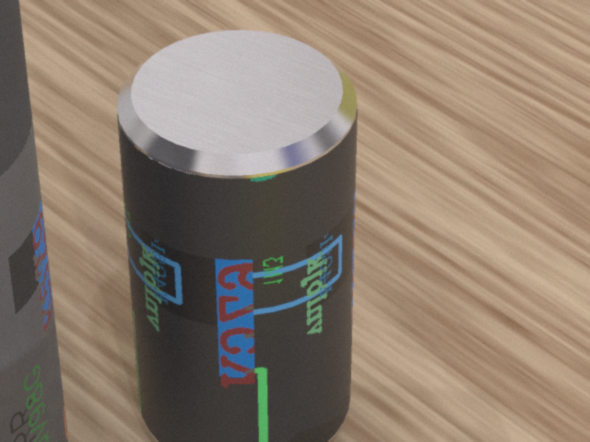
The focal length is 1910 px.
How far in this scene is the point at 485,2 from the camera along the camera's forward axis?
0.776 meters

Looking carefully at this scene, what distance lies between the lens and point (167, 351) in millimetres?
550

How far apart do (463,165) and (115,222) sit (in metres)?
0.128

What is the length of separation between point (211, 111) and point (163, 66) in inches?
1.00

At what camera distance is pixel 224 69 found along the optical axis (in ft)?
1.735

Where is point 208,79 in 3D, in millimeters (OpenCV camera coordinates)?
(-24, -39, 525)

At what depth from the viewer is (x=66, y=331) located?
626 millimetres

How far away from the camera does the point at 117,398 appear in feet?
1.975

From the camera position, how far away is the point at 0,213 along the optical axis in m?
0.452

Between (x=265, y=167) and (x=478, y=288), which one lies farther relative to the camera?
(x=478, y=288)

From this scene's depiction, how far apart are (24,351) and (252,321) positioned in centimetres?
7.5

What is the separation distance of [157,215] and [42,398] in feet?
0.192

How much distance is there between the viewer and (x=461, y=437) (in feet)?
1.931

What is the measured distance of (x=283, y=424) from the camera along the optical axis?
1.843 ft

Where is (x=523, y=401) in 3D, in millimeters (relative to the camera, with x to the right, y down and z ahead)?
(72, 57, 600)

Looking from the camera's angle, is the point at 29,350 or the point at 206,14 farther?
the point at 206,14

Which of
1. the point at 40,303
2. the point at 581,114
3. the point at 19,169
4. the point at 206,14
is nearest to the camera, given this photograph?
the point at 19,169

